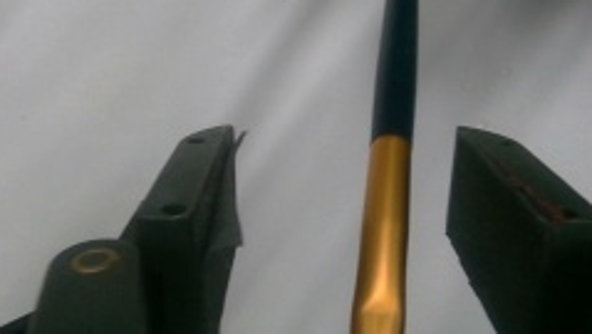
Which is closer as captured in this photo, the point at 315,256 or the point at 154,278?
the point at 154,278

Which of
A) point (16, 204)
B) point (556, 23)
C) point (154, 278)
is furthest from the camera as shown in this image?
point (556, 23)

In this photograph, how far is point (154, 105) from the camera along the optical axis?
18.2 centimetres

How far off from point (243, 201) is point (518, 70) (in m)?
0.110

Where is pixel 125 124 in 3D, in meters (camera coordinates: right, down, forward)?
(-0.058, -0.014, 0.181)

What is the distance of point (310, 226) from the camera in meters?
0.183

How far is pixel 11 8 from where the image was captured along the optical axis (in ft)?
0.592

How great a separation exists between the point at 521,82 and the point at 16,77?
17.7 centimetres

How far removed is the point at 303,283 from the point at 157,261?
0.114 meters

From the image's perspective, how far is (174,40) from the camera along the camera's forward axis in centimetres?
18.4

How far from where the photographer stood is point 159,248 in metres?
0.073

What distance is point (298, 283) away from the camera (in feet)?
0.596

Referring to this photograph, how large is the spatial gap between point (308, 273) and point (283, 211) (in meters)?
0.022

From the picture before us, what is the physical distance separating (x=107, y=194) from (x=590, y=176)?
169mm

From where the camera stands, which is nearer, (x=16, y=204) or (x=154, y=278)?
(x=154, y=278)

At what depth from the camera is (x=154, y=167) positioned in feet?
0.593

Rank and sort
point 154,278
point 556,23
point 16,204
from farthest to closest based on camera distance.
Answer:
point 556,23 → point 16,204 → point 154,278

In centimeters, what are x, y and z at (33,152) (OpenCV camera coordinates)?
(-8.8, -0.5, 17.7)

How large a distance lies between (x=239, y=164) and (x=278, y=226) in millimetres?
25

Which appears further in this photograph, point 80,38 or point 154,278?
point 80,38

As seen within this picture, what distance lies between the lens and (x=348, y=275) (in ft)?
0.601

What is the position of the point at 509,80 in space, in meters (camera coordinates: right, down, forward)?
(0.077, -0.031, 0.193)

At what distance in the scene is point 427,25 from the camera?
0.192 metres
